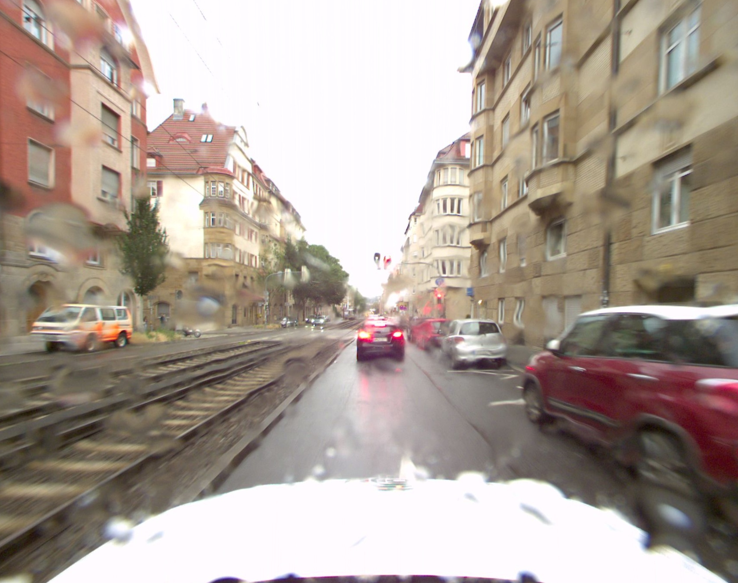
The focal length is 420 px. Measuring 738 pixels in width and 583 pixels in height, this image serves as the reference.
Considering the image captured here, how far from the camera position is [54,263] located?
2155 cm

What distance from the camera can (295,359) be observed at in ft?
51.9

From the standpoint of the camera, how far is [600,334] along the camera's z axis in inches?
168

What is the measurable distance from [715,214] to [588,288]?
5.10 metres

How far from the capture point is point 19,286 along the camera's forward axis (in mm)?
19310

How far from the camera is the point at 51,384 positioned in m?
8.84

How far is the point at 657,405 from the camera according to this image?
3.23 metres

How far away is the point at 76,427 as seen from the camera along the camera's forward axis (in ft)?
17.8

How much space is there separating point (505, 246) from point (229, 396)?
18.1 metres

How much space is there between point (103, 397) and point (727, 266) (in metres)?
11.9

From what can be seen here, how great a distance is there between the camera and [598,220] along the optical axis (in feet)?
42.7

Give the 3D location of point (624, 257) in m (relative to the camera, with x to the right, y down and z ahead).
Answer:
(6.96, -0.90, 11.51)

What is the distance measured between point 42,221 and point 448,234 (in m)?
34.2

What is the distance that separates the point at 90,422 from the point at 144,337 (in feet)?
58.7

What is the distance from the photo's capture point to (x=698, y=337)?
123 inches

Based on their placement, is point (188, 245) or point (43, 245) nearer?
point (43, 245)

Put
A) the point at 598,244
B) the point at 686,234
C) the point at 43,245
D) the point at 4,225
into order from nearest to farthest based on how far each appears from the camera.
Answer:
the point at 686,234 → the point at 598,244 → the point at 4,225 → the point at 43,245

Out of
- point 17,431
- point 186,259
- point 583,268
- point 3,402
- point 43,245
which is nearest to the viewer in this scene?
point 17,431

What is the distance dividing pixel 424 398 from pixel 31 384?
8350 millimetres

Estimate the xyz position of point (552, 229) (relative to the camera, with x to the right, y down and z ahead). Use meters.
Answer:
(7.43, -2.44, 17.18)

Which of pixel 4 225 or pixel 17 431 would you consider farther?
pixel 4 225

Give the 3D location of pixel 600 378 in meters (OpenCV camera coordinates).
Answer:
(2.28, 0.84, 4.07)

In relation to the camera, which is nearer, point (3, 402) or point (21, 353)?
point (3, 402)
